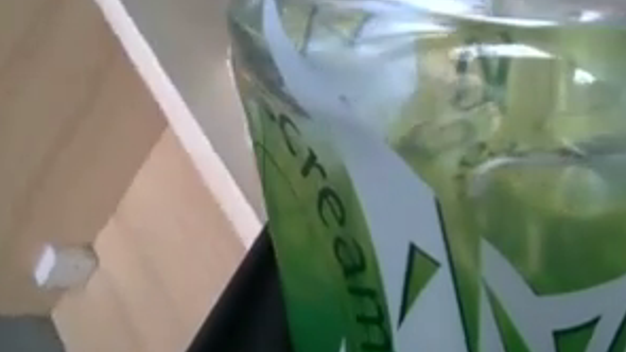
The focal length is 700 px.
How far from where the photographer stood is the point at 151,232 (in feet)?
4.699

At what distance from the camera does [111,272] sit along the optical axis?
1521mm

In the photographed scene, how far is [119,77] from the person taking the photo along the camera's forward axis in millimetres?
1261

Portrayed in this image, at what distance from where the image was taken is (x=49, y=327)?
156.7 cm

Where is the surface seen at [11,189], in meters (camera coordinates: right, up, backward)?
(-0.523, -0.029, -1.320)

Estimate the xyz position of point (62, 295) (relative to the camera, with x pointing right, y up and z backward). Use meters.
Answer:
(-0.535, -0.265, -1.583)

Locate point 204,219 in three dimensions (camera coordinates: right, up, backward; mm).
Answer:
(-191, -82, -1307)

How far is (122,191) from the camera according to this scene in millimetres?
1444

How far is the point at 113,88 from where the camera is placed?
1.271 m

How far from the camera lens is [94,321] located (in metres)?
1.559

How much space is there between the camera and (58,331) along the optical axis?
158.6 cm

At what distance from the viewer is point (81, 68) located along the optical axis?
3.995 ft
